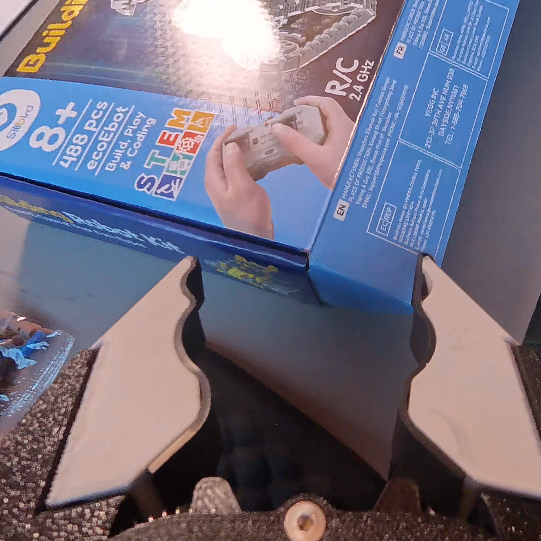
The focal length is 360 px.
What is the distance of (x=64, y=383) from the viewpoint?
0.084 metres

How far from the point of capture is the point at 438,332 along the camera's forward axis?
89 millimetres

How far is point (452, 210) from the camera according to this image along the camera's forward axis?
0.490 feet

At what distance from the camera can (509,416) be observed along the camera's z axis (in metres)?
0.065

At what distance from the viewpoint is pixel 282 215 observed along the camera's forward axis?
0.150 metres

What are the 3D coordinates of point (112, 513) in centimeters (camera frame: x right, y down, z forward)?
(-2.4, 3.9, 5.8)

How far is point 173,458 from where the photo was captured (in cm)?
6.5

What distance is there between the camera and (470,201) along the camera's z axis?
197mm

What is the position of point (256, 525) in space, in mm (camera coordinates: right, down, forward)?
(-2, 37, 50)

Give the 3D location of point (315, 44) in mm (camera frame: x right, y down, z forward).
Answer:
(24, -108, 180)

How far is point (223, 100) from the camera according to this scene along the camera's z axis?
18.2 centimetres

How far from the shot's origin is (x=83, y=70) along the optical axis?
219 mm
